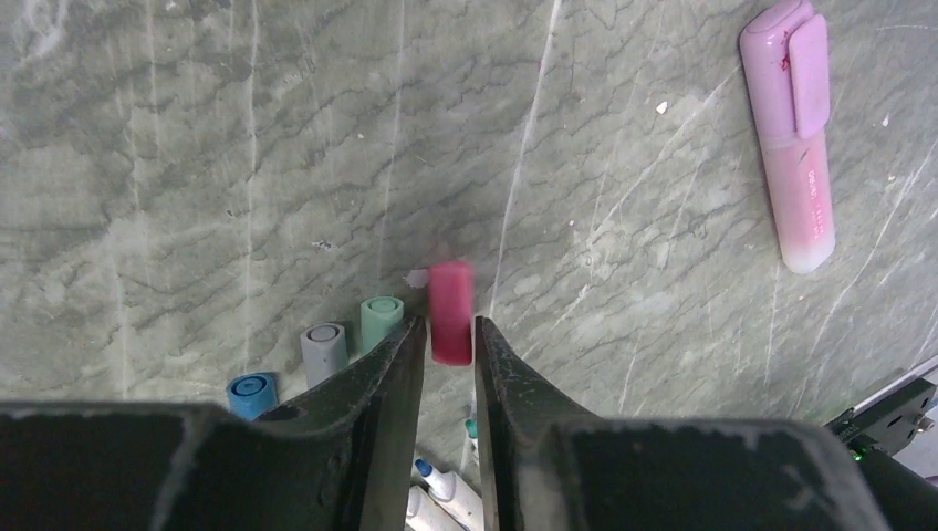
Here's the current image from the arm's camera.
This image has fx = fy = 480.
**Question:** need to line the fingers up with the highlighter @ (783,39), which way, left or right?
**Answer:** Right for the highlighter @ (783,39).

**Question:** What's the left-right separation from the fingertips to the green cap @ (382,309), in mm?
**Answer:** 19 mm left, roughly.

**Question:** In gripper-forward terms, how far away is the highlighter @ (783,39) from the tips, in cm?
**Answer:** Close to 6.9 cm.

